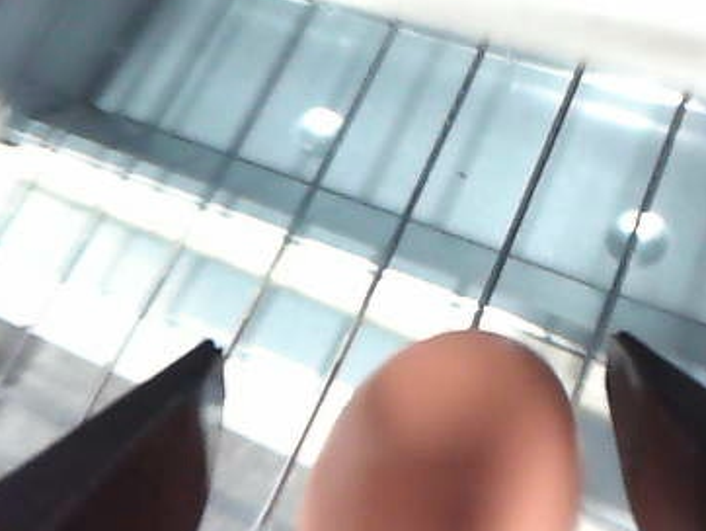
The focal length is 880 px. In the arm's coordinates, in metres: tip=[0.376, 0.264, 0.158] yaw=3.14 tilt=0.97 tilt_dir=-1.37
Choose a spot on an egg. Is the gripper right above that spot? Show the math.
Egg: at (441, 479)
Going straight down, the gripper lands at: (450, 404)
Offset right in the picture ≈ -0.001 m
Offset up in the picture ≈ -0.012 m
Picture right, in the arm's axes = (cos(yaw), sin(yaw)) = (cos(3.14), sin(3.14)) = (-1.000, 0.002)
Picture up, in the arm's axes = (-sin(yaw), cos(yaw)) = (-0.002, -1.000)
Move = offset right × picture right + offset up × picture up = -0.001 × (-1.000, 0.002) + (-0.012) × (-0.002, -1.000) = (0.001, 0.012) m
New position = tip + move = (0.376, 0.264) + (0.001, 0.012) = (0.377, 0.276) m
Length of the move = √(0.001² + 0.012²) = 0.012 m
Lined up (within 0.02 m)? 0.012 < 0.02, so yes
